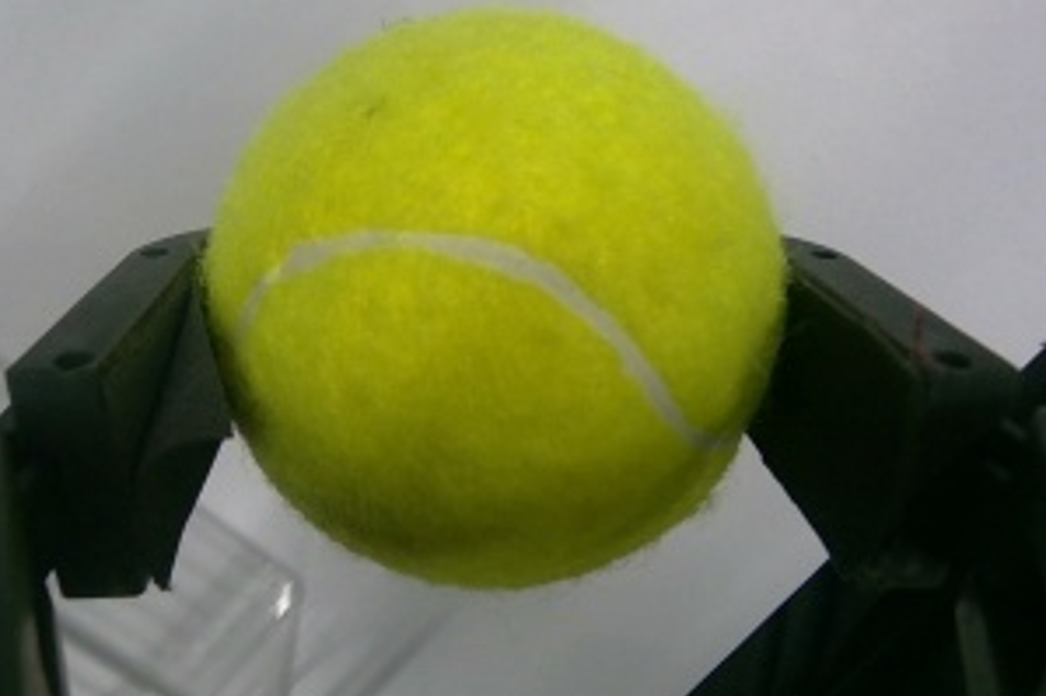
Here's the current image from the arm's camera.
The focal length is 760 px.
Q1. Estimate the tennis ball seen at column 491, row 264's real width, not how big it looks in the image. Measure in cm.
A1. Close to 6.6 cm.

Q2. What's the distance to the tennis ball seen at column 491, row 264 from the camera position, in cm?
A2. Roughly 7.5 cm from the viewpoint.

